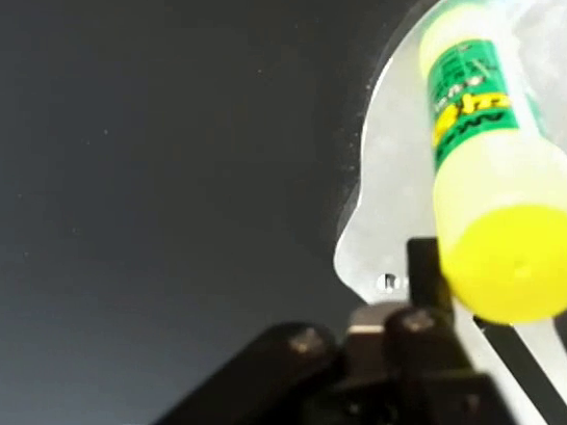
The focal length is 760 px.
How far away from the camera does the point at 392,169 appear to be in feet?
0.862

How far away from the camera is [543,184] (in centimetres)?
14.0

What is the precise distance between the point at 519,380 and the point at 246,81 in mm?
164

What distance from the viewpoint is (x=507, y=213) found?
136 millimetres

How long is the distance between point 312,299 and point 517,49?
0.135 m

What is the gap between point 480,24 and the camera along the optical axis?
0.703ft

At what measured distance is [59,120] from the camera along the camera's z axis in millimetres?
287

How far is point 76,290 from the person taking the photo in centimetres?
32.7

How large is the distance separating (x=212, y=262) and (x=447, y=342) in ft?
0.657

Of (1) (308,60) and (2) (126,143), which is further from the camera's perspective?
(2) (126,143)

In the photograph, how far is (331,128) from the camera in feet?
0.906

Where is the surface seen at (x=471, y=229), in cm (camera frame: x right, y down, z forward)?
(3.5, 0.3, 13.9)

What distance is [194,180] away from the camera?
29.4 centimetres

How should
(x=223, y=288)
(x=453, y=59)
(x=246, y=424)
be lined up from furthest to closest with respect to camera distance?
(x=223, y=288)
(x=453, y=59)
(x=246, y=424)

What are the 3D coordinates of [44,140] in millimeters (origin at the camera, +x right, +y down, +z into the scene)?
(-87, -27, 293)

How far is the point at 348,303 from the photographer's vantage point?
0.316m

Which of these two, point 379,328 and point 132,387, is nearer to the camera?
point 379,328

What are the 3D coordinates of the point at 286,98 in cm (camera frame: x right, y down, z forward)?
(0.2, -4.1, 27.3)

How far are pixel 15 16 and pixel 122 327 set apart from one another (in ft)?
0.443

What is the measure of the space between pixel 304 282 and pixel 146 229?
2.60 inches

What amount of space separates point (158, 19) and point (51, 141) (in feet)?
0.213

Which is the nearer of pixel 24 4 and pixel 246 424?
pixel 246 424

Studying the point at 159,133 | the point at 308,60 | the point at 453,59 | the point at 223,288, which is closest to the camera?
the point at 453,59
